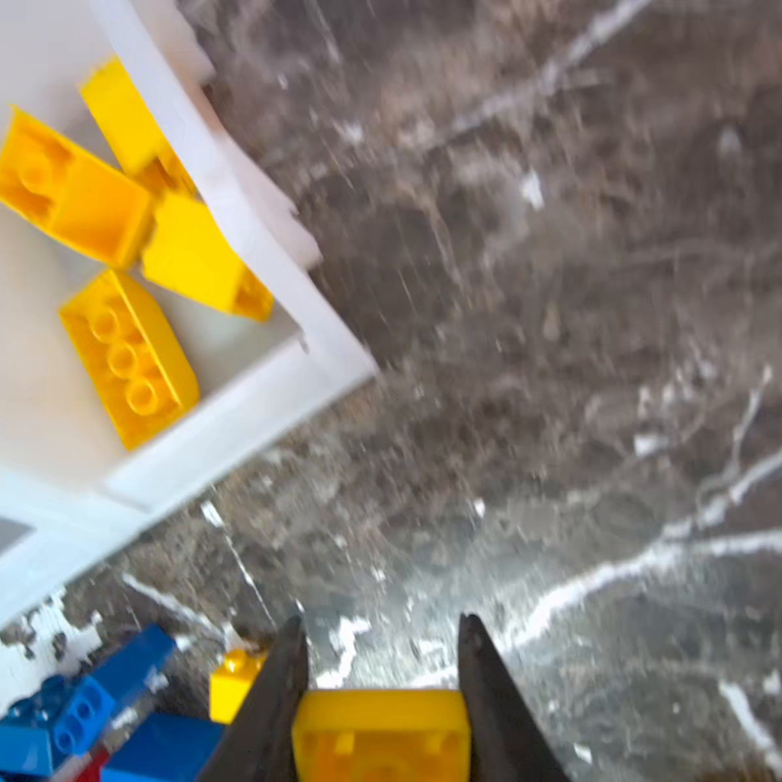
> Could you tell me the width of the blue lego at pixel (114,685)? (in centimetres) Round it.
2 centimeters
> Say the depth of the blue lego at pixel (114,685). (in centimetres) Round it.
18 centimeters
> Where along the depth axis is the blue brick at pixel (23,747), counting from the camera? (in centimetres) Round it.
19 centimeters
